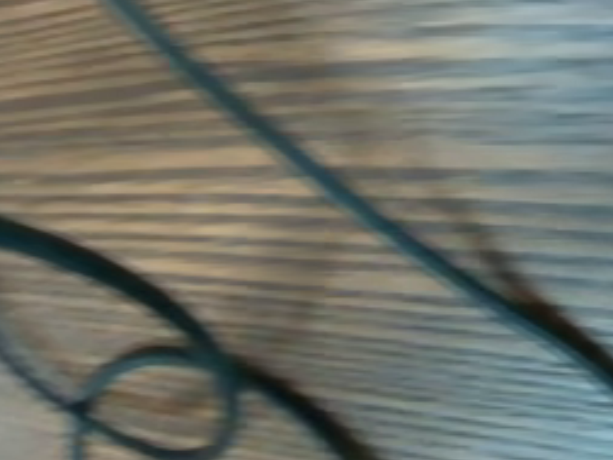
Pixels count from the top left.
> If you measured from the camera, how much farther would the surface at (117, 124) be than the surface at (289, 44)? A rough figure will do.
2 cm
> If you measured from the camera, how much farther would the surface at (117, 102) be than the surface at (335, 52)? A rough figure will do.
2 cm
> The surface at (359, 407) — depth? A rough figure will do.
14 cm
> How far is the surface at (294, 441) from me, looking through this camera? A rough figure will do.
15 cm
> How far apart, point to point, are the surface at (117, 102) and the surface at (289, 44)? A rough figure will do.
4 cm
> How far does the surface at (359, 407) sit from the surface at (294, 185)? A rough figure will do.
4 cm
